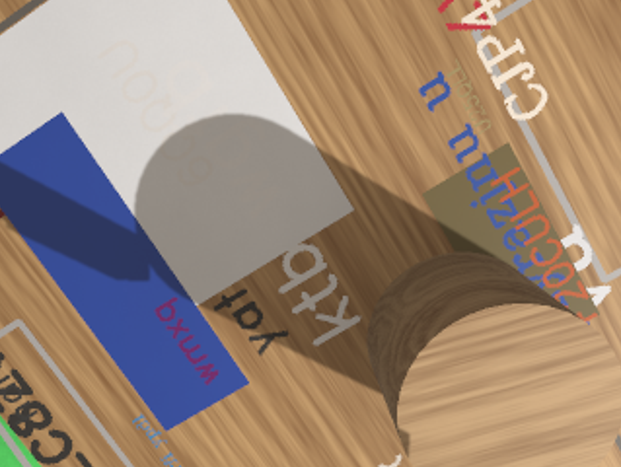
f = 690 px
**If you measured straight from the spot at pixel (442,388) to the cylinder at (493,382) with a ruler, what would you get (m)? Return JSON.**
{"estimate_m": 0.011}

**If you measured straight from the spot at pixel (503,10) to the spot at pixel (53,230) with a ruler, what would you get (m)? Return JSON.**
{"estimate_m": 0.133}

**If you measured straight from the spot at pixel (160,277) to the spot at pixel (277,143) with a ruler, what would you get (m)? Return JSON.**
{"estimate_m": 0.050}

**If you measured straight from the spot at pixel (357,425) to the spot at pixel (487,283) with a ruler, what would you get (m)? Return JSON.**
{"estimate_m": 0.066}

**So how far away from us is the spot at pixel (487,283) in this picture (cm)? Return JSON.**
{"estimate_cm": 16.8}

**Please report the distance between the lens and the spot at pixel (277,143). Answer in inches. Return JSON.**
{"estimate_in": 7.3}

